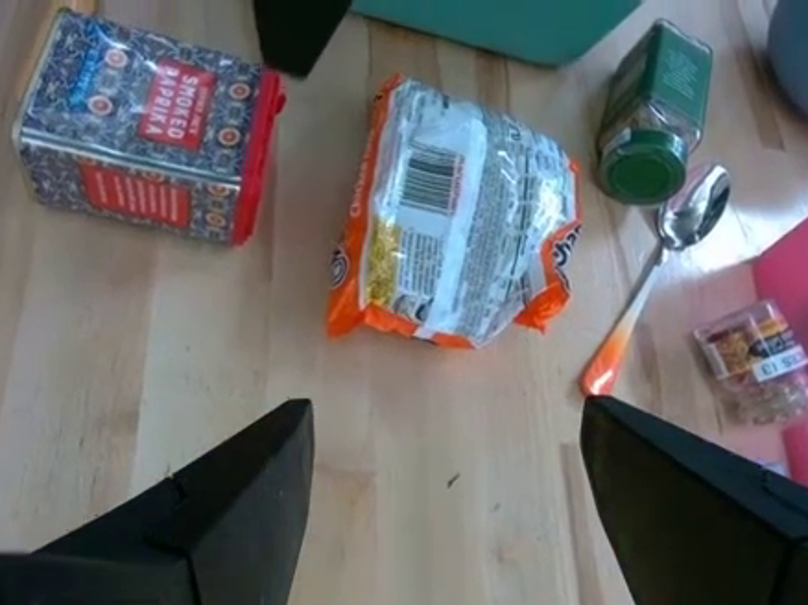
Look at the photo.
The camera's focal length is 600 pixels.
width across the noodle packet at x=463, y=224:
104mm.
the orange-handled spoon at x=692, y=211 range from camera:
332mm.
